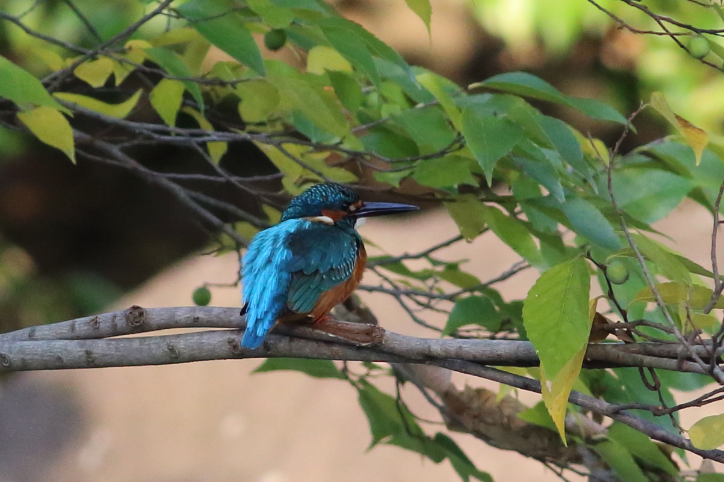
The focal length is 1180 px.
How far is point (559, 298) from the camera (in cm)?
45.7
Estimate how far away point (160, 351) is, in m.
0.517
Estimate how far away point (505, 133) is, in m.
0.520
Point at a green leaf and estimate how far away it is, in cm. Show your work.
Pixel: (548, 94)
Edges: (470, 85), (626, 120)
Apparent span = sqrt((626 - 470)^2 + (120 - 85)^2) = 160 px
True span: about 7.5 cm
Distance from the camera = focal length * true span / apparent span = 1180 * 7.5 / 160 = 55.3 cm
